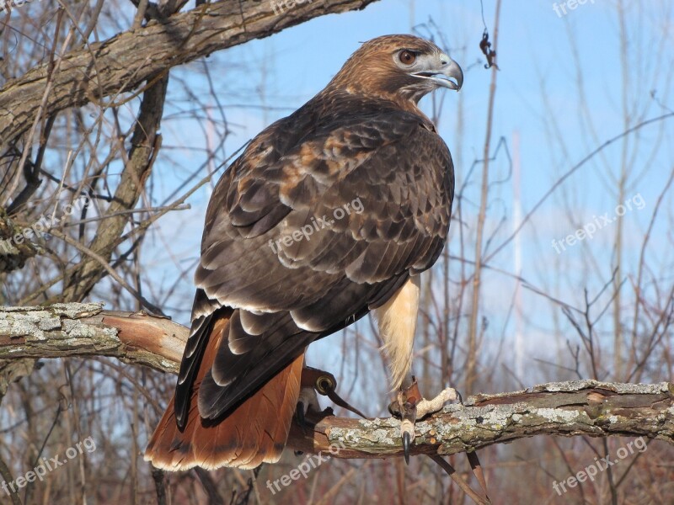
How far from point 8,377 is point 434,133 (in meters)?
2.83

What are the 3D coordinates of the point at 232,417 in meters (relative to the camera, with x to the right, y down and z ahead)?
(-0.42, 0.66, 3.15)

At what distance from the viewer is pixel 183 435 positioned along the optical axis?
314 cm

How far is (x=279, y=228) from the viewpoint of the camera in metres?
3.55

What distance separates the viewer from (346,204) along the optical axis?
146 inches

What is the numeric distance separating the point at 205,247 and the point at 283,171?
52cm

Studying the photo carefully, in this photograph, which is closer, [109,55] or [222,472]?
[109,55]

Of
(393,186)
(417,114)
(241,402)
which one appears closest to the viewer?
(241,402)

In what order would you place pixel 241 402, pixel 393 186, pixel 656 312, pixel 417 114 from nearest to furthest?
pixel 241 402 < pixel 393 186 < pixel 417 114 < pixel 656 312

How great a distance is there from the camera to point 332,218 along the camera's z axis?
12.0 ft

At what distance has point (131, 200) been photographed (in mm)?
4879

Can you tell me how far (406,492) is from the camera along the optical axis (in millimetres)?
5227

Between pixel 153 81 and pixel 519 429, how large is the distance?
2.62m

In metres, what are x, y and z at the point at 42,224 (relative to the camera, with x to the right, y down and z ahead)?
(-1.66, -0.16, 4.46)

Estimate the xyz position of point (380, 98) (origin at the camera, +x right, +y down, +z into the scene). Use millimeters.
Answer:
(268, -956, 4910)

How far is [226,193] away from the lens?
157 inches

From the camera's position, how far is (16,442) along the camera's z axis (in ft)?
22.9

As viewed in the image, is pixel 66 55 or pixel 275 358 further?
pixel 66 55

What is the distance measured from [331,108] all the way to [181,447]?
7.63ft

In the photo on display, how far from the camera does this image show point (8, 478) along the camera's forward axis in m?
3.93

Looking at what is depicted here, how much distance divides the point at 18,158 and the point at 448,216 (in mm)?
2569

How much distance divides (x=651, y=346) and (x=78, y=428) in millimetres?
3444

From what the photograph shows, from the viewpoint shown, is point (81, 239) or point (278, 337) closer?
point (278, 337)
